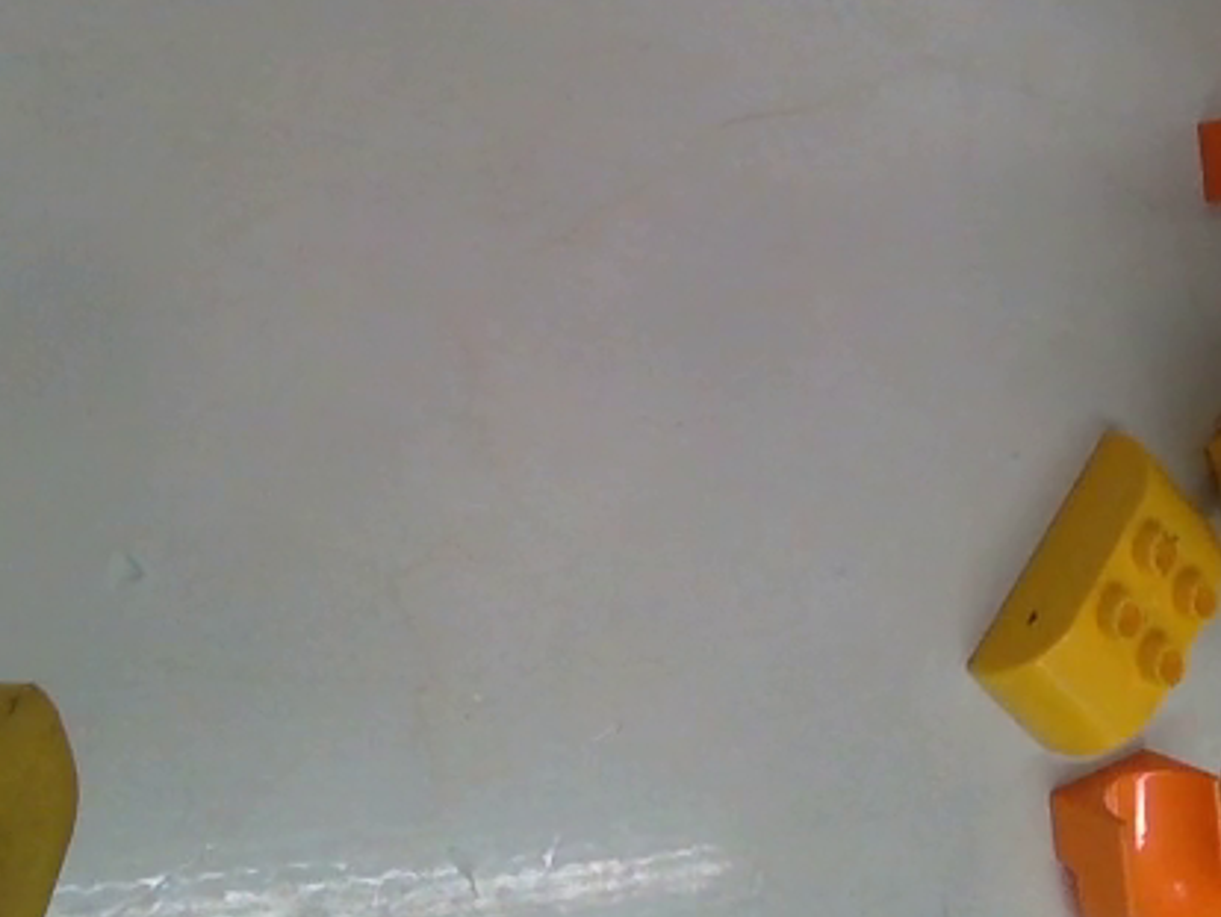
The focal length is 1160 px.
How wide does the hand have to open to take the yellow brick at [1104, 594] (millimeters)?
37

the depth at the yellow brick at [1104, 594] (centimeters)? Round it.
23

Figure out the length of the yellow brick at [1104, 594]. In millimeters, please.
60

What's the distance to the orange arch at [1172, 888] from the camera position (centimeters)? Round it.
25

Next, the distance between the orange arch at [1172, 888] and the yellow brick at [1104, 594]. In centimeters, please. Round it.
7

